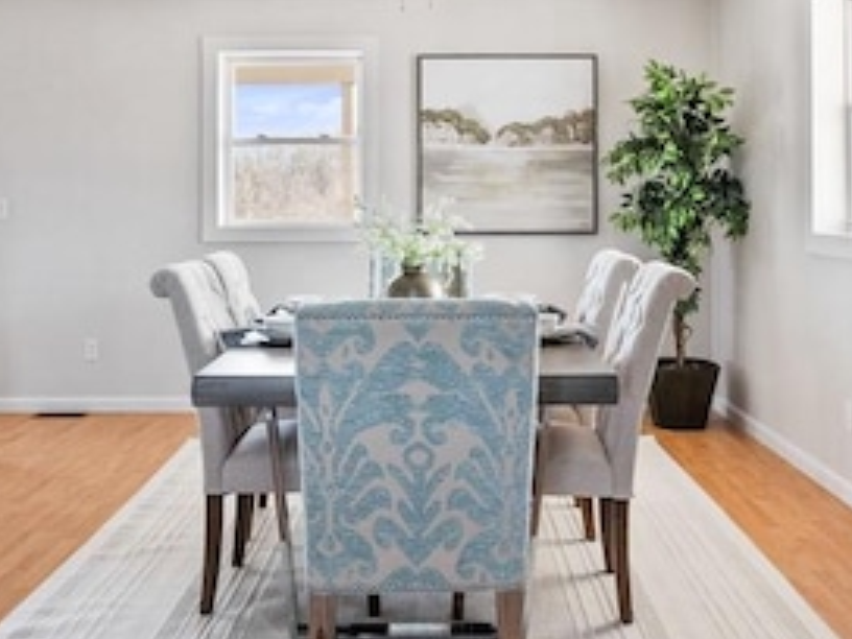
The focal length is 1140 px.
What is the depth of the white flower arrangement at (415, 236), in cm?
347.2
